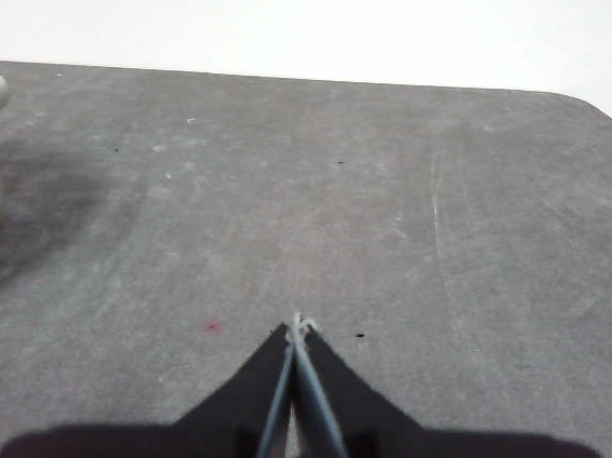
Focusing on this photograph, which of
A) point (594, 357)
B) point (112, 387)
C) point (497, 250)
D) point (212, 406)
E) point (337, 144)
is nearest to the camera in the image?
point (212, 406)

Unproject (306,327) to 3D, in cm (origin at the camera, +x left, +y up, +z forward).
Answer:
(0.0, -2.6, 12.7)

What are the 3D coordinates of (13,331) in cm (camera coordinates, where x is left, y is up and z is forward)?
(16.7, -5.9, 27.7)

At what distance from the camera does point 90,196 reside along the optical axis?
409 millimetres

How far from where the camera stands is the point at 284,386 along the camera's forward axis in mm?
101

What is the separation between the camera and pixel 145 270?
332 mm

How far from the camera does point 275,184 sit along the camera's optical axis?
44.9cm

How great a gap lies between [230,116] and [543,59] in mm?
461

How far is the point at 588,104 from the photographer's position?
718mm

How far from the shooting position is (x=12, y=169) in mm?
439

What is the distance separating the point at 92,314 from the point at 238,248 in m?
0.110

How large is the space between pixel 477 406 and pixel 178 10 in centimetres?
63.6

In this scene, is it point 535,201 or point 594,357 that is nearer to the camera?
point 594,357

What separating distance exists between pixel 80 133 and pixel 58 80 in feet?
0.629

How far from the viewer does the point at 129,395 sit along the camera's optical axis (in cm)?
24.7

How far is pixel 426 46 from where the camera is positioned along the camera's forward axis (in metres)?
0.705

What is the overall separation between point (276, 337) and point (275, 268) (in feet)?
0.749

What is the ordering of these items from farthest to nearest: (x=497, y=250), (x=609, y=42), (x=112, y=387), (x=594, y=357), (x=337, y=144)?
(x=609, y=42) > (x=337, y=144) > (x=497, y=250) > (x=594, y=357) > (x=112, y=387)

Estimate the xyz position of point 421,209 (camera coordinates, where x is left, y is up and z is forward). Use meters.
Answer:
(-0.101, 0.017, 0.429)

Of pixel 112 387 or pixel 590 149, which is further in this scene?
pixel 590 149

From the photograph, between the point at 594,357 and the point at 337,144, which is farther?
the point at 337,144

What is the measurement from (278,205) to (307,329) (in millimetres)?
297

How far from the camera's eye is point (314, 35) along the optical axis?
0.697m
